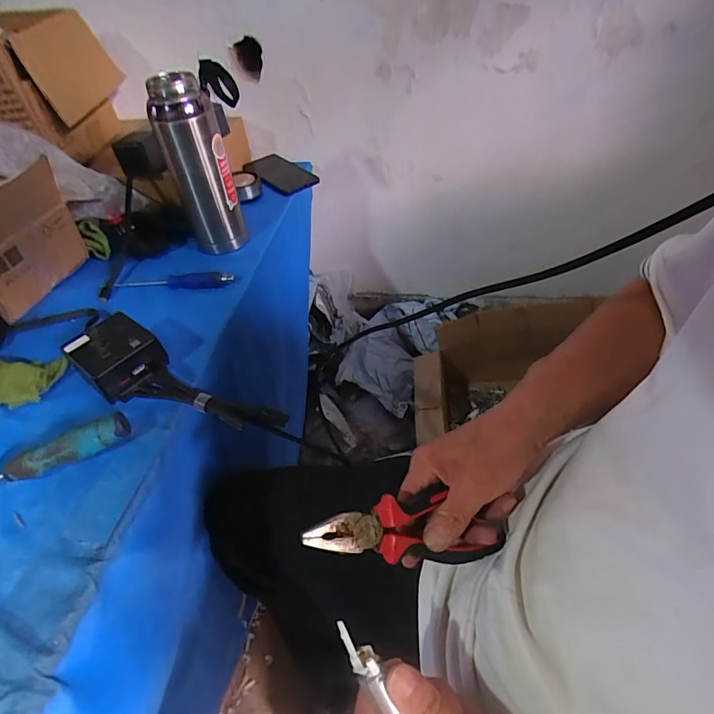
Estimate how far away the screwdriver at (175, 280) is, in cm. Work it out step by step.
Opposite edges: (114, 285), (236, 278)
Actual span across the line of sight ~ 16.7 cm
Span in the image = sqrt((236 - 114)**2 + (285 - 278)**2) = 122 px
Focal length ~ 420 px
Depth = focal length * actual span / span in the image = 420 * 16.7 / 122 = 57.5 cm
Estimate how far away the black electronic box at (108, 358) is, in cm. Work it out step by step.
Opposite edges: (80, 335), (131, 397)
Actual span across the line of sight ~ 8.9 cm
Span in the image = sqrt((131 - 80)**2 + (397 - 335)**2) = 80 px
Depth = focal length * actual span / span in the image = 420 * 8.9 / 80 = 46.7 cm
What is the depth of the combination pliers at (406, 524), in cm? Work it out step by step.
Opposite edges: (301, 534), (505, 533)
Actual span across the line of sight ~ 14.6 cm
Span in the image = sqrt((505 - 301)**2 + (534 - 533)**2) = 204 px
Depth = focal length * actual span / span in the image = 420 * 14.6 / 204 = 30.1 cm
